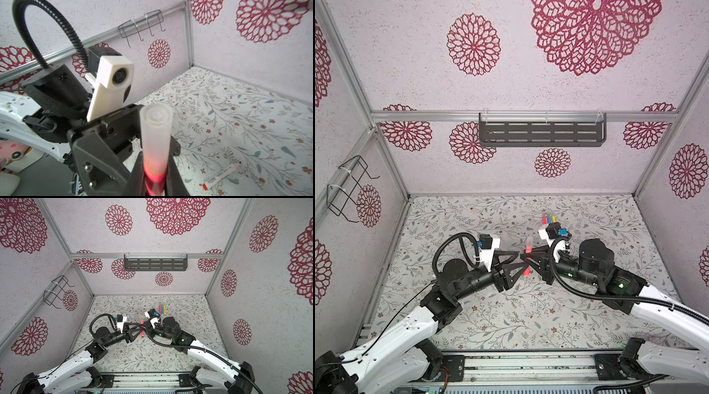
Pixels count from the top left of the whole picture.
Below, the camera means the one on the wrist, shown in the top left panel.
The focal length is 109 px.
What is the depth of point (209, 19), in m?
0.596
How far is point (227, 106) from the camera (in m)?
0.475
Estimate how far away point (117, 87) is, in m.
0.123
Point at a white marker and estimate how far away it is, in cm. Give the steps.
Position in the image: (221, 175)
Endpoints: (203, 188), (240, 161)
Apparent size = √((240 − 203)² + (188 − 161)²) = 46 px
True size ≈ 13.1 cm
Depth = focal length × true size / apparent size = 109 × 13.1 / 46 = 31.0 cm
